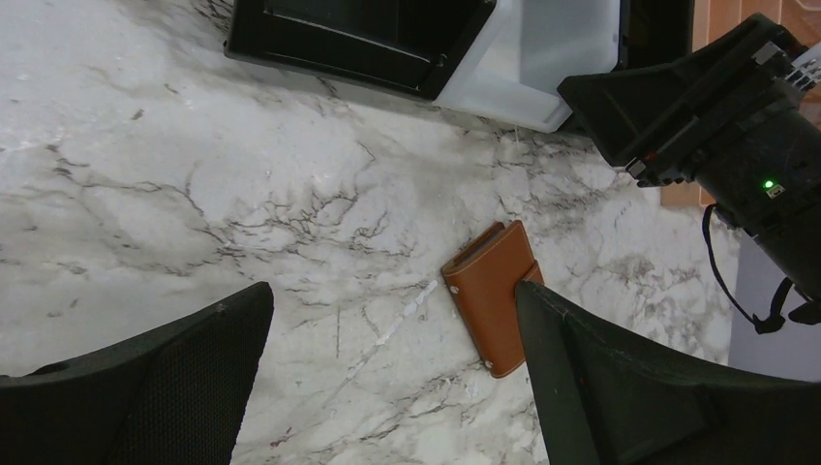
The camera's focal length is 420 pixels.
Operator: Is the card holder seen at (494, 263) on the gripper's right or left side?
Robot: right
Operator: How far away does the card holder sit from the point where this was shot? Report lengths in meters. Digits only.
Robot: 0.312
